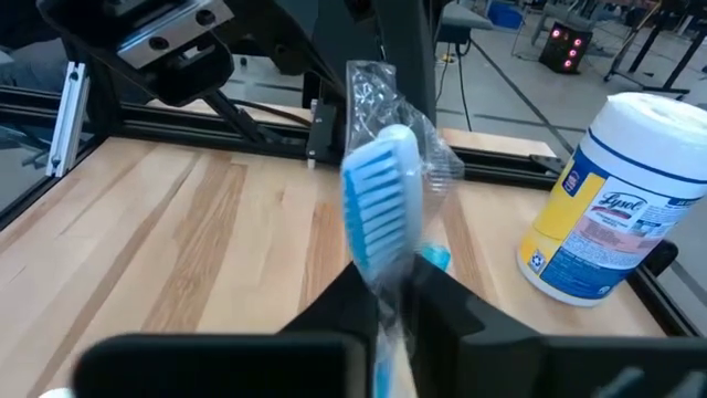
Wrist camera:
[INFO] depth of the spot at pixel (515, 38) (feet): 17
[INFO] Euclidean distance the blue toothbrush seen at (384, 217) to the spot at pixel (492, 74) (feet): 14
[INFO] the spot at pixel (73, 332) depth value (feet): 1
